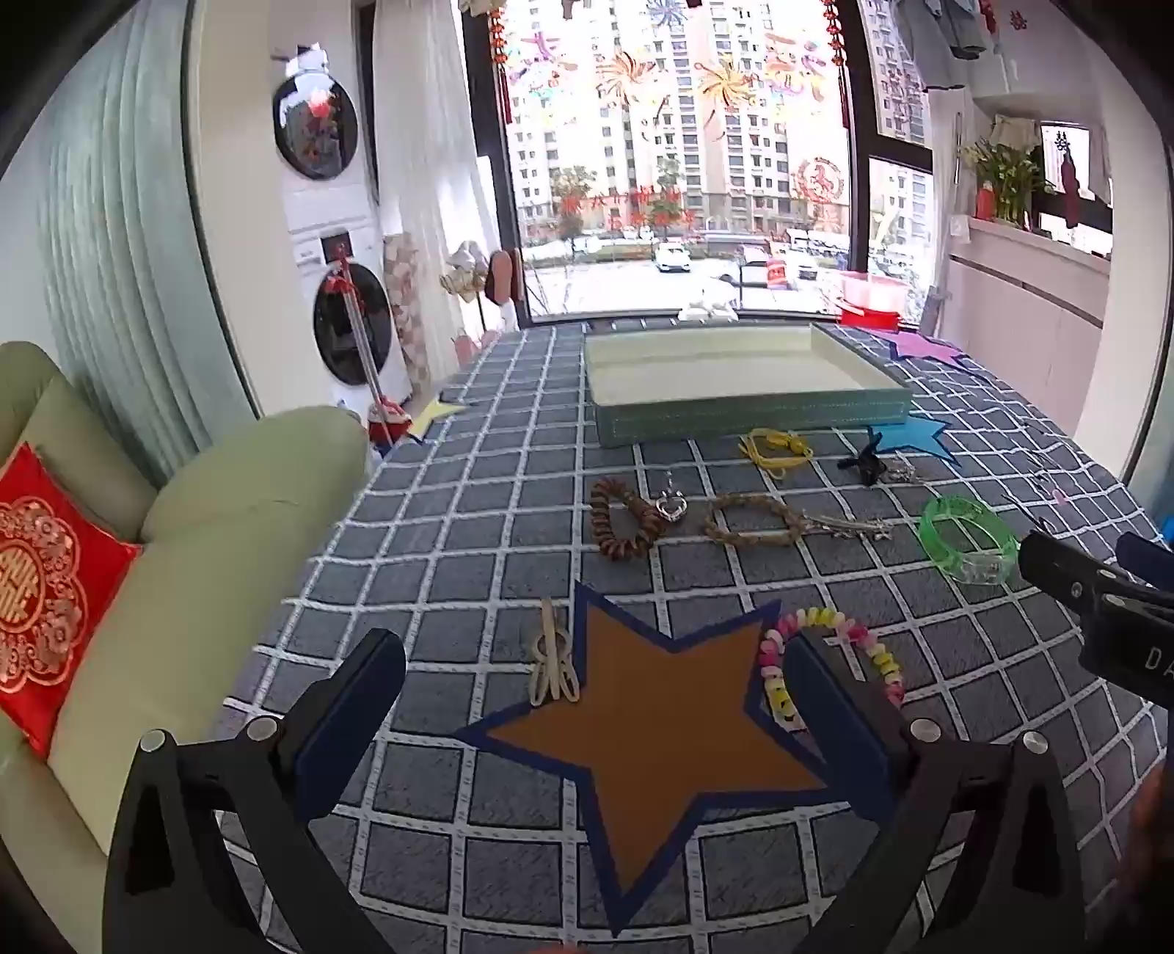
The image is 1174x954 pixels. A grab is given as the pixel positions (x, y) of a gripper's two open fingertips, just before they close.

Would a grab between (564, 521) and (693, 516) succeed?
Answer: Yes

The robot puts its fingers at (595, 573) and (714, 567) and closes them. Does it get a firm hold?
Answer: No

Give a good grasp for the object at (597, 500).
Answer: [[575, 527], [682, 518]]

